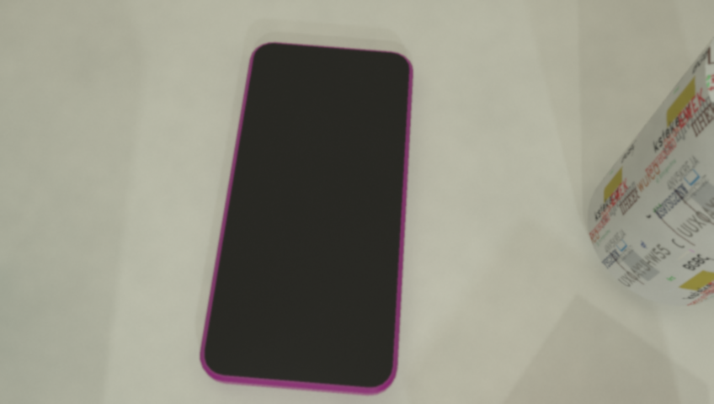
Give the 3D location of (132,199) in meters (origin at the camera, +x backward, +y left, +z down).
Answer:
(-0.308, 0.098, -0.001)

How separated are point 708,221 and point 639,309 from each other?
77 mm

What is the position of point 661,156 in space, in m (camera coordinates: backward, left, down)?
(-0.234, -0.101, -0.015)

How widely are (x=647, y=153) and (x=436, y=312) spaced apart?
10.3cm

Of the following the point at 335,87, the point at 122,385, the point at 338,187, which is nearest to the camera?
the point at 122,385

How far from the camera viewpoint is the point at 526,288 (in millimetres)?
296

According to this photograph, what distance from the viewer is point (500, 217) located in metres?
0.309

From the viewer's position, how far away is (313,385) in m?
0.269

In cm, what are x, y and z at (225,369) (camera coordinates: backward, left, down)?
(-27.0, 5.0, 6.4)

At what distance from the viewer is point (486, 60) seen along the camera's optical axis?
343 mm

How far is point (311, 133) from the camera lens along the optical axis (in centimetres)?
31.4

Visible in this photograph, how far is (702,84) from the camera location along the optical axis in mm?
208

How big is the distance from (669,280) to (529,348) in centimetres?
6.0

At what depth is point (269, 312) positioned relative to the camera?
0.280 m

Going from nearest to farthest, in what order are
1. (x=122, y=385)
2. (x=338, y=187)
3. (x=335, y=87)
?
(x=122, y=385) < (x=338, y=187) < (x=335, y=87)

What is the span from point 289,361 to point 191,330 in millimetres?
43

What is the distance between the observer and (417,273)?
29.7cm

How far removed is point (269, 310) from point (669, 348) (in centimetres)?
16.3

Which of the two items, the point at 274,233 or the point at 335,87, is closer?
the point at 274,233

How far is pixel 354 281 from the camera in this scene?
28.6 cm

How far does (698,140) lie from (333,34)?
18.8 cm

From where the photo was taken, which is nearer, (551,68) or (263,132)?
(263,132)

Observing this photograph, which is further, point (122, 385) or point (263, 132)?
point (263, 132)
